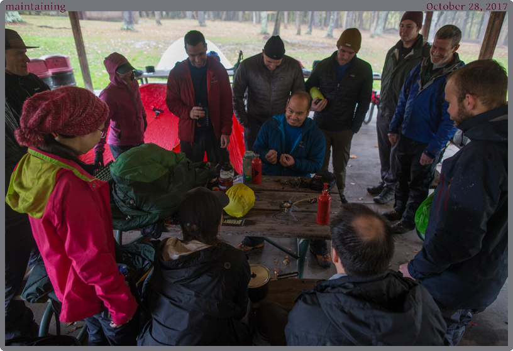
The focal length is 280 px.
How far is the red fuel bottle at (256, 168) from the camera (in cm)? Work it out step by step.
Endpoints: (256, 152), (256, 184)
Real size ~ 28.5 cm
Apparent size = 184 - 152 = 32 px
Distance = focal length * real size / apparent size = 280 * 28.5 / 32 = 249.4 cm
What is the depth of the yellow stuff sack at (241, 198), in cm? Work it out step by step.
Endpoints: (239, 182), (239, 217)
Real size ~ 25.8 cm
Apparent size = 217 - 182 = 35 px
Distance = focal length * real size / apparent size = 280 * 25.8 / 35 = 206.4 cm
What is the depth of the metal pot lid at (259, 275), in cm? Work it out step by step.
Endpoints: (255, 263), (255, 288)
Real size ~ 16.4 cm
Apparent size = 288 - 263 = 25 px
Distance = focal length * real size / apparent size = 280 * 16.4 / 25 = 183.7 cm
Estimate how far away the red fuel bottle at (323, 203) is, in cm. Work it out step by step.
Endpoints: (326, 182), (322, 225)
Real size ~ 30.7 cm
Apparent size = sqrt((326 - 322)**2 + (225 - 182)**2) = 43 px
Distance = focal length * real size / apparent size = 280 * 30.7 / 43 = 199.9 cm
